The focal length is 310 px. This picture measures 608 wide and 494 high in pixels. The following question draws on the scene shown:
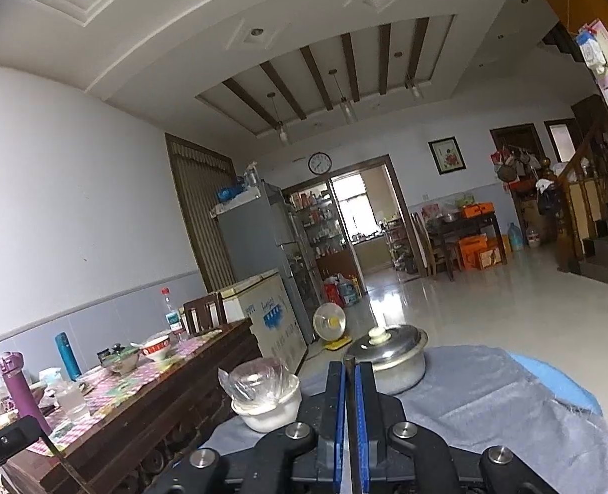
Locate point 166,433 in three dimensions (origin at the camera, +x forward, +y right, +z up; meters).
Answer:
(0.583, -0.348, -0.425)

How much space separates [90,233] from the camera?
5.351ft

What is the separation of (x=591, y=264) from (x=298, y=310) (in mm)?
2971

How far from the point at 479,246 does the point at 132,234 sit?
4155 mm

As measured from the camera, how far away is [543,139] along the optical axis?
3.96 m

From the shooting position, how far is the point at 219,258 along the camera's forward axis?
319.9 centimetres

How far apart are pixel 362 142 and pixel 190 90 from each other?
9.930 ft

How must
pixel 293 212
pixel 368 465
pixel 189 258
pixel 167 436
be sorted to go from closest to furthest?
pixel 368 465, pixel 167 436, pixel 189 258, pixel 293 212

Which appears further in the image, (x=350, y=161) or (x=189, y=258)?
(x=350, y=161)

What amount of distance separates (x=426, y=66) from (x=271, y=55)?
2147 millimetres

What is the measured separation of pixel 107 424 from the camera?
1.458 ft

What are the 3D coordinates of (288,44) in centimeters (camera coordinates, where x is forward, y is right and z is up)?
(225.6, -19.8, 177.5)

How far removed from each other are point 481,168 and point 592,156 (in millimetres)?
2244

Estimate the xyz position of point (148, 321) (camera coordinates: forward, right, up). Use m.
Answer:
(1.907, -1.100, -0.478)

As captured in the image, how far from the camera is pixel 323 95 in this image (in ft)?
11.66

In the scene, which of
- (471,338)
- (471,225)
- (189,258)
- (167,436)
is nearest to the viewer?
(167,436)

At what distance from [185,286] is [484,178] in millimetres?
4554

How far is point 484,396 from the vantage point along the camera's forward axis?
0.47 metres

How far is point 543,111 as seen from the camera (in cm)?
388.2

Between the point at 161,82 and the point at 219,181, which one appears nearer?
the point at 161,82

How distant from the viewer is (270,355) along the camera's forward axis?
209.2 cm

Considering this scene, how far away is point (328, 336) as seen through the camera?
109.53 inches

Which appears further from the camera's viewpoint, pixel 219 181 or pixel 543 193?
pixel 219 181
